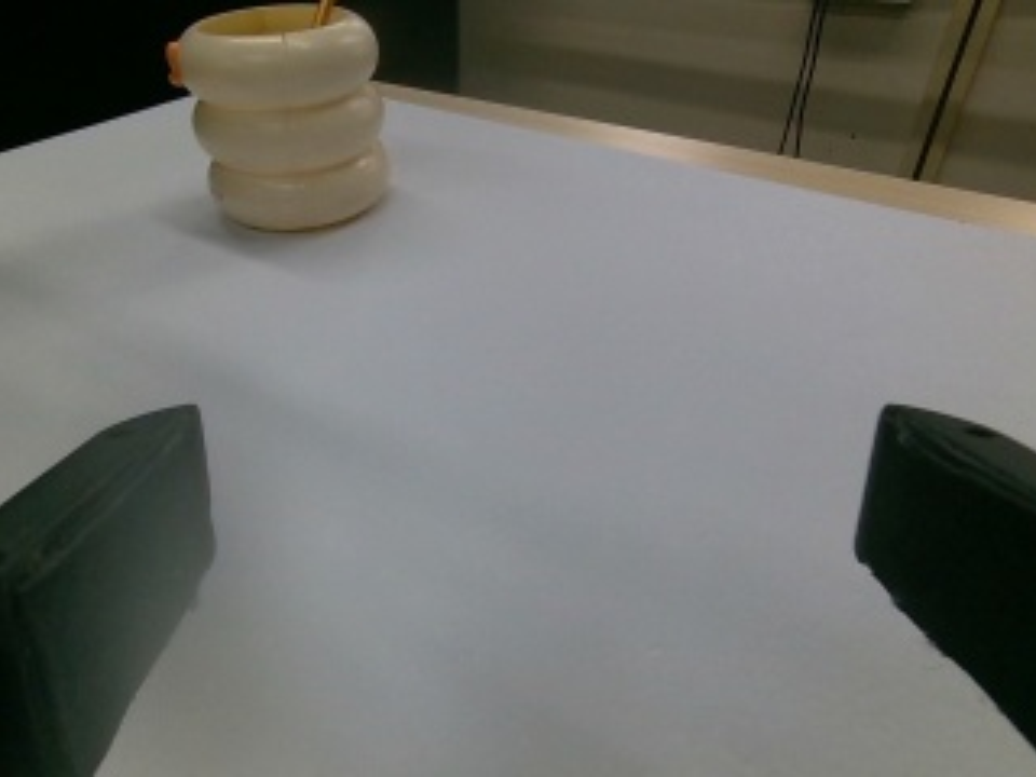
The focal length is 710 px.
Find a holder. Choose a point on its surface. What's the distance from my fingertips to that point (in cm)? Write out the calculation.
Where the fingertips would meet: at (526, 427), depth ~ 11.2 cm
Holder: at (286, 124), depth ~ 34.5 cm
Ahead = object depth - fingertip depth = 34.5 - 11.2 = 23.3 cm
Right of the fingertips ~ -10.0 cm
Down from the fingertips ~ -13.5 cm
Distance = sqrt(ahead**2 + right**2 + down**2) = sqrt(23.3**2 + (-10.0)**2 + (-13.5)**2) = 28.7 cm
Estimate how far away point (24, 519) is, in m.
0.06
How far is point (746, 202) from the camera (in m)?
0.39
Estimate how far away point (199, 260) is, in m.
0.36
